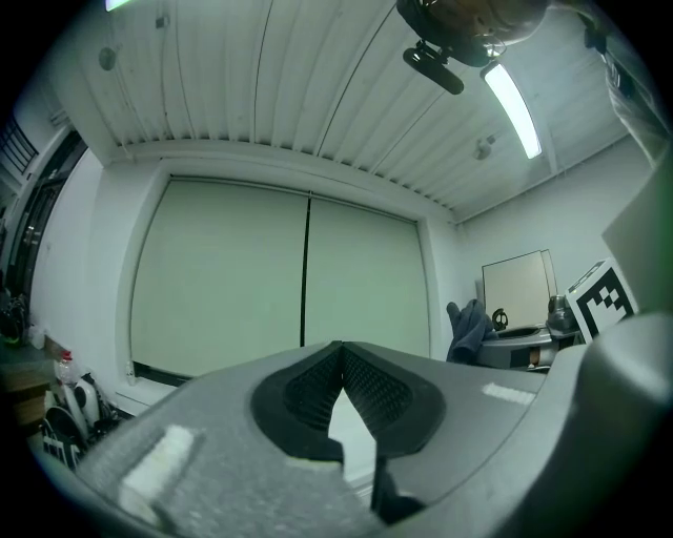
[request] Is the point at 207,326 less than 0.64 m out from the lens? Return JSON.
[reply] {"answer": false}
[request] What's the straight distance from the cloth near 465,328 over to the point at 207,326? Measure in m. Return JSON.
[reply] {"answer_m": 1.58}
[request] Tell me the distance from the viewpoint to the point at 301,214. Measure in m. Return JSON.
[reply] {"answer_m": 1.63}
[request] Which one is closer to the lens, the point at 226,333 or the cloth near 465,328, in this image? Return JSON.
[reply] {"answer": "cloth near 465,328"}
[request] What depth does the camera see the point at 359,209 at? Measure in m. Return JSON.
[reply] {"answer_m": 1.95}
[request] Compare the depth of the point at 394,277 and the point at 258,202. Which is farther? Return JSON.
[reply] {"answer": "point at 394,277"}
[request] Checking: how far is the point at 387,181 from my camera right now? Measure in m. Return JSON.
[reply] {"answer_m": 1.93}
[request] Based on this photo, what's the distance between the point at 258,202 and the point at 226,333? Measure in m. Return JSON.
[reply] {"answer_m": 1.29}
